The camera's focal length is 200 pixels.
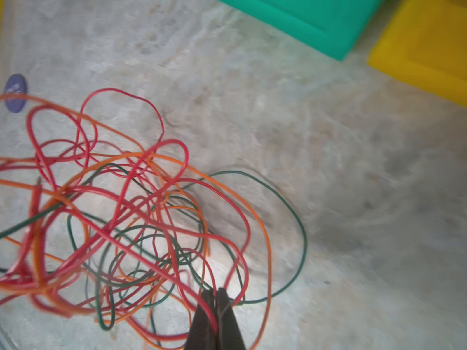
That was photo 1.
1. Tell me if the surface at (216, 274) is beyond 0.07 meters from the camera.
Yes
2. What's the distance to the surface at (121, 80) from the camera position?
Approximately 0.201 meters.
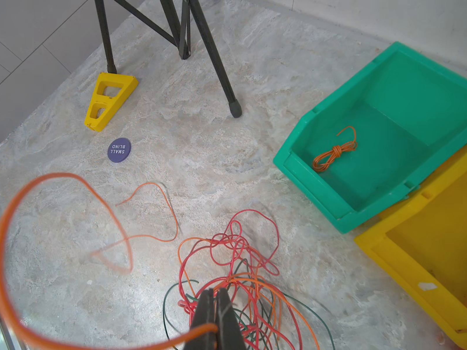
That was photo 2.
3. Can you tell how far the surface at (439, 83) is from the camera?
Estimated at 0.248 meters.
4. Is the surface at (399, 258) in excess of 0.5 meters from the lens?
No
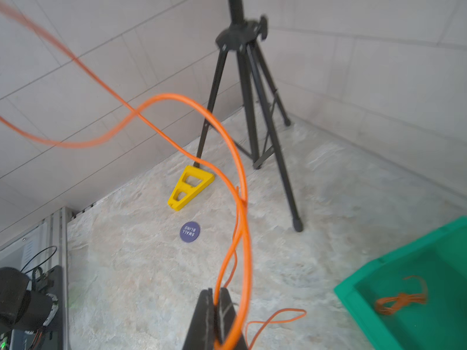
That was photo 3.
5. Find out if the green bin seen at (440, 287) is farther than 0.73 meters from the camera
No
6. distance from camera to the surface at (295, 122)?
0.602 meters from the camera.
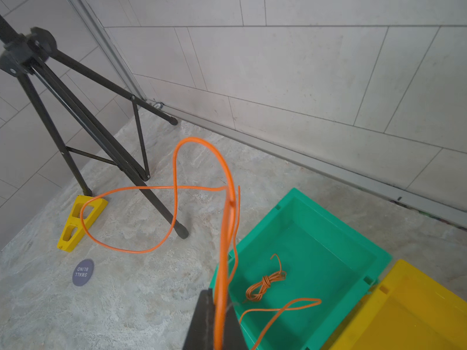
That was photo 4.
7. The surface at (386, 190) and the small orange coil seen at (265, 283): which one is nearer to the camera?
Pretty sure it's the small orange coil seen at (265, 283).
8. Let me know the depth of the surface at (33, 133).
Its depth is about 0.493 meters.
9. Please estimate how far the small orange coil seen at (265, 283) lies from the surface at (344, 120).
roughly 0.246 meters
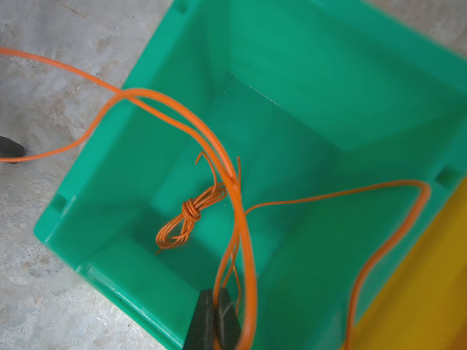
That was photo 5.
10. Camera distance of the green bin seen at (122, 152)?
Estimated at 0.087 meters.
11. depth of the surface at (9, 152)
It's about 0.141 meters away.
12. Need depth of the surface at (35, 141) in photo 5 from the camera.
Depth: 0.156 meters.
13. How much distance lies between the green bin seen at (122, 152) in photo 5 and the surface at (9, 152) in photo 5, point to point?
That's roughly 0.142 meters.
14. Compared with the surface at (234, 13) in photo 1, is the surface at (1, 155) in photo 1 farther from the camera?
Yes
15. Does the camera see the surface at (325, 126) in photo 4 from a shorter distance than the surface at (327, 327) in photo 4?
No
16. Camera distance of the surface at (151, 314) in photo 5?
The depth is 0.104 meters.
